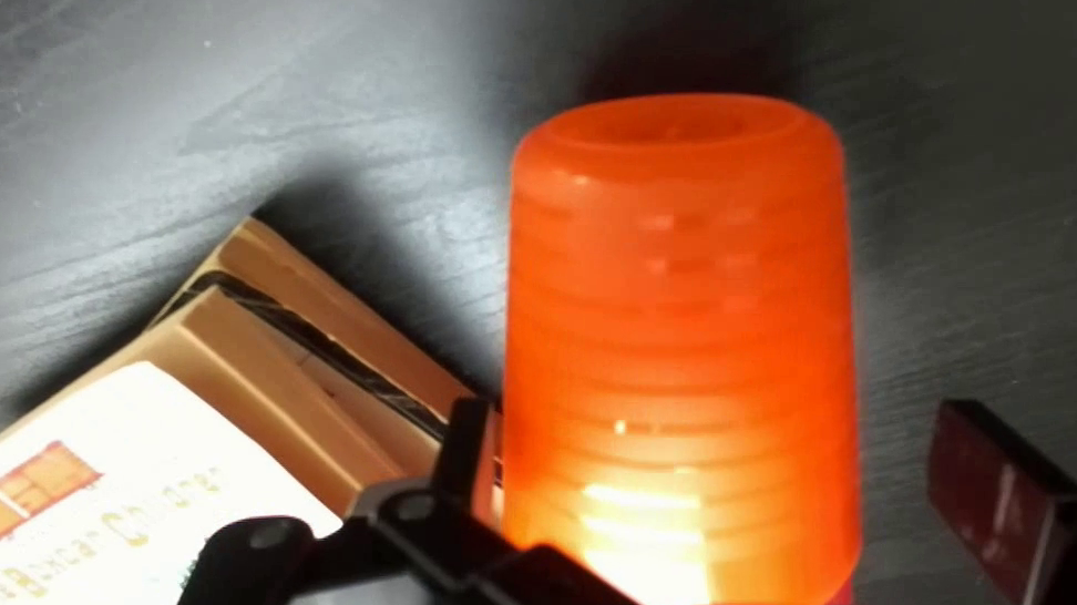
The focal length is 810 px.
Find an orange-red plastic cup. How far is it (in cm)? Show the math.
Pixel: (679, 449)
Opposite edges: (506, 360), (852, 349)
Span in the image = √((852 - 506)² + (360 - 349)²) = 346 px
True span ≈ 6.2 cm
Depth = focal length · true span / span in the image = 810 · 6.2 / 346 = 14.5 cm
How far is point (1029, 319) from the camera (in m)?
0.196
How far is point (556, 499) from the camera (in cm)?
14.3
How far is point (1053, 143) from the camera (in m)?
0.172
